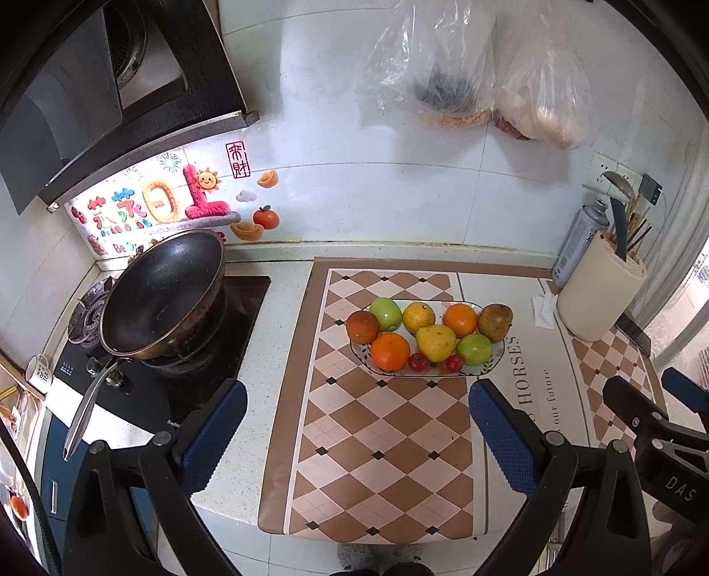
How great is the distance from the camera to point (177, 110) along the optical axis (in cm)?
28.2

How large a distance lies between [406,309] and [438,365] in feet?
0.362

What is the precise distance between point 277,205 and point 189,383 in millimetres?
405

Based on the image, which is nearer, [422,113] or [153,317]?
[422,113]

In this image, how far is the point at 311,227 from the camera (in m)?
0.584

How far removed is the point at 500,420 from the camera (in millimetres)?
82

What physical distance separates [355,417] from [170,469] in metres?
0.372

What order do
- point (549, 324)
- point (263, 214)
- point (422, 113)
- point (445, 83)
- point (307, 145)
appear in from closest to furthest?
point (445, 83)
point (422, 113)
point (307, 145)
point (549, 324)
point (263, 214)

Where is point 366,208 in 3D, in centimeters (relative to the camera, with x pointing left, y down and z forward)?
(-2.0, -19.1, 53.8)

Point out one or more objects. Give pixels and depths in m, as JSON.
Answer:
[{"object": "yellow pear", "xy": [435, 342], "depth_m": 0.404}, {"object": "black wok", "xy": [164, 293], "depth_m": 0.494}, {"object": "brown pear", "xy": [495, 322], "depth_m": 0.404}, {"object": "white patterned plate", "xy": [481, 367], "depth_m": 0.417}]

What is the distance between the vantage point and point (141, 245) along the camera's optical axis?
1.867 feet

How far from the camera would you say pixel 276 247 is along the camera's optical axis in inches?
24.22

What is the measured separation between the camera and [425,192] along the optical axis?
0.498 meters

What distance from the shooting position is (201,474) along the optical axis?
0.212ft

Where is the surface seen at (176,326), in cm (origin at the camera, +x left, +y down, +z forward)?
(26.1, 3.7, 33.0)

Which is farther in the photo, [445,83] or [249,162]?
[249,162]

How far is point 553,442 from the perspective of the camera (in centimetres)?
6.1

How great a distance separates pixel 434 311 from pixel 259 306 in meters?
0.353
